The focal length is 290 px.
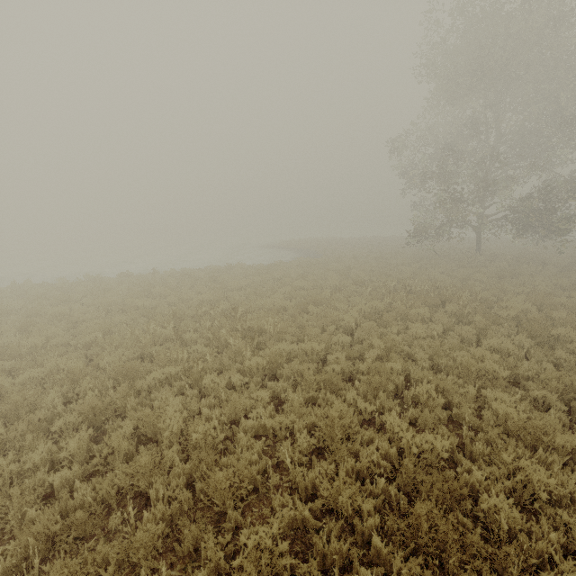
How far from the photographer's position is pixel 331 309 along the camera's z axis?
1166 cm

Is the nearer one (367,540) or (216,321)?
(367,540)

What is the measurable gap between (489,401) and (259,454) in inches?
179

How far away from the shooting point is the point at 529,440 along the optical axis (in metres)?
4.89

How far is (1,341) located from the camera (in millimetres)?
9258

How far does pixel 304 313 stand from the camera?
1125cm

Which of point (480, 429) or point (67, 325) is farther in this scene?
point (67, 325)

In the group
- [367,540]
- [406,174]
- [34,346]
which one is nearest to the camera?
[367,540]

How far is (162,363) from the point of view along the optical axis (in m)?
7.53

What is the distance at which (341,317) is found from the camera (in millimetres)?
10852

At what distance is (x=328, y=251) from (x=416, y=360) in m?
21.1

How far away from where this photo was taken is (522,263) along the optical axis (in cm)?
1994

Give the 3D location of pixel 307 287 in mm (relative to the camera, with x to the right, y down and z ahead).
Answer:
(1034, -24, 15391)

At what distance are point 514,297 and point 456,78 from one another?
16.2 m

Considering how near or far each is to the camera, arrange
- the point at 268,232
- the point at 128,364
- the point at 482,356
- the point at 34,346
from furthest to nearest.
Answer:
1. the point at 268,232
2. the point at 34,346
3. the point at 482,356
4. the point at 128,364

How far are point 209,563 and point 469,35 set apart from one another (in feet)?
93.5

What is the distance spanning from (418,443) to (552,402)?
11.4 ft

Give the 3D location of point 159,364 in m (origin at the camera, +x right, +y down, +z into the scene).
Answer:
(-3.37, 2.02, 7.58)

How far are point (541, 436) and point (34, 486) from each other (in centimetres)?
819

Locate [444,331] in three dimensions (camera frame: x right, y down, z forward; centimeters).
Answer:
(541, 151, 998)

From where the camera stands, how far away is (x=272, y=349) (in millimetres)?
7594

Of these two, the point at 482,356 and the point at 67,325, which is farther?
the point at 67,325

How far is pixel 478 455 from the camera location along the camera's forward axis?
486 centimetres
